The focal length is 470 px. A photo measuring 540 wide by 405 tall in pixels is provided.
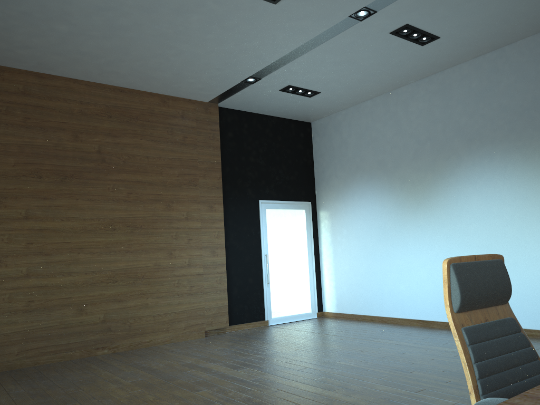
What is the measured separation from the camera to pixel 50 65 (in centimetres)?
586

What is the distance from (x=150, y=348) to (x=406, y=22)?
5235mm

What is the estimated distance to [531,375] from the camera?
1781 mm

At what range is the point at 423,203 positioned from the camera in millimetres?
7021

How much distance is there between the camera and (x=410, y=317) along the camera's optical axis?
7.21 metres

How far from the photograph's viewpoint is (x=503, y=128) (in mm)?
6057

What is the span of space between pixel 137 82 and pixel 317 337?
439 centimetres

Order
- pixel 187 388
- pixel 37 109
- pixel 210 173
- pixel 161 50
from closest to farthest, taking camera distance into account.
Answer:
1. pixel 187 388
2. pixel 161 50
3. pixel 37 109
4. pixel 210 173

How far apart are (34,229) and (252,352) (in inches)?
124

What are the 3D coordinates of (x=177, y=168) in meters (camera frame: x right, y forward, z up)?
(-1.41, 7.11, 0.85)

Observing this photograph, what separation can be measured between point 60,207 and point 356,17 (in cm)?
430

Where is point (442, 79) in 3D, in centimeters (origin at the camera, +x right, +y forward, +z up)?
(249, 676, 210)

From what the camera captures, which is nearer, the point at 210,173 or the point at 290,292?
the point at 210,173

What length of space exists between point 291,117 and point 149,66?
3.22 meters

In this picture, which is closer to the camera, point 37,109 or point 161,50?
point 161,50

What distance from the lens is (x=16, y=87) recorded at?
5.87 metres

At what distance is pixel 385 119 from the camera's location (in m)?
7.59

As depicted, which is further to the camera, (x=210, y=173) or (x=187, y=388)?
(x=210, y=173)

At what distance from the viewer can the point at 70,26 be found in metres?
4.95

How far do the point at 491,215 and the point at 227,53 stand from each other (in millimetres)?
4018

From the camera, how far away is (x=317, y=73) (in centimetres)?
660

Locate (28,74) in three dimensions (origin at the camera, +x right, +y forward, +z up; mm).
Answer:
(-3091, 5972, 1917)

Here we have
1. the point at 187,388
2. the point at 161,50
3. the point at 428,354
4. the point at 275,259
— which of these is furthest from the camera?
the point at 275,259
